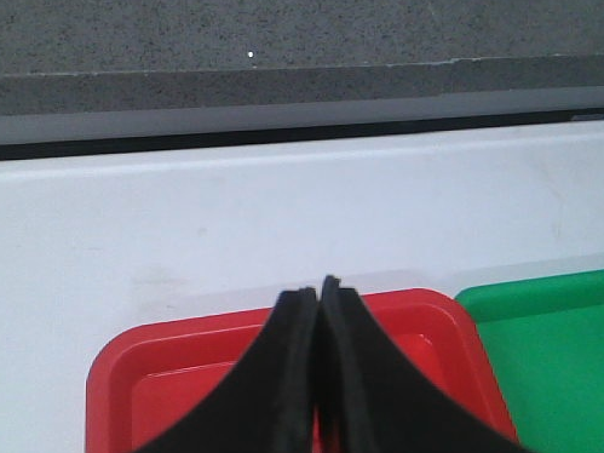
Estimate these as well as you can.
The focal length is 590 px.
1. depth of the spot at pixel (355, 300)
about 11.6 centimetres
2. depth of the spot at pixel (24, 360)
about 41.6 centimetres
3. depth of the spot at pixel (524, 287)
about 45.7 centimetres
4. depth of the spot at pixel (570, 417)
about 43.0 centimetres
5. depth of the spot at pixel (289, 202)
about 51.2 centimetres
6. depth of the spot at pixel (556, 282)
about 46.1 centimetres
